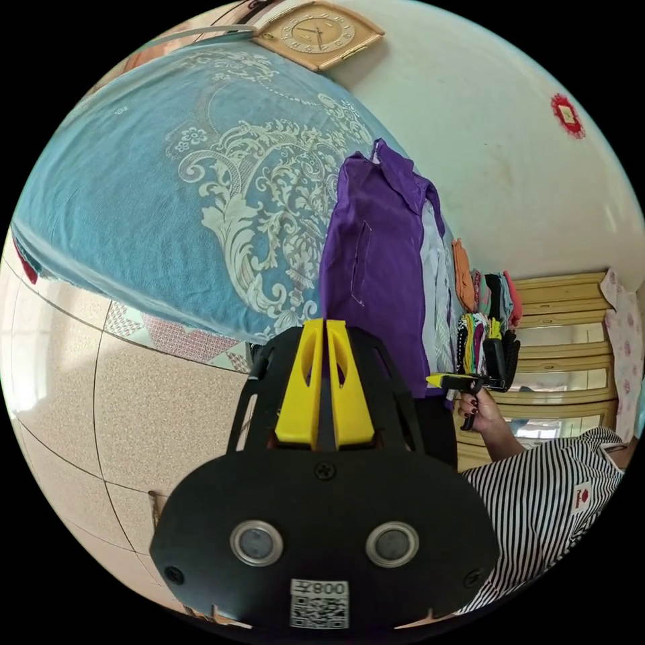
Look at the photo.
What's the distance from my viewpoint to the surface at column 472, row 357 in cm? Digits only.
96.6
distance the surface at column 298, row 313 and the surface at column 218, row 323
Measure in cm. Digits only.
12.6
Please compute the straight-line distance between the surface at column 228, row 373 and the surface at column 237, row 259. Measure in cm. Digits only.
78.8
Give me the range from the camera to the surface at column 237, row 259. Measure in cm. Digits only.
23.3
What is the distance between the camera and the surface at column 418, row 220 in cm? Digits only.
62.4
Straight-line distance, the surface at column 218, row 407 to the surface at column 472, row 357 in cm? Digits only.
148.7
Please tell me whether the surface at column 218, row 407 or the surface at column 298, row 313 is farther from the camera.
surface at column 218, row 407
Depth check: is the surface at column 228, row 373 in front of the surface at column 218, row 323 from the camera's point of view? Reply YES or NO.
NO
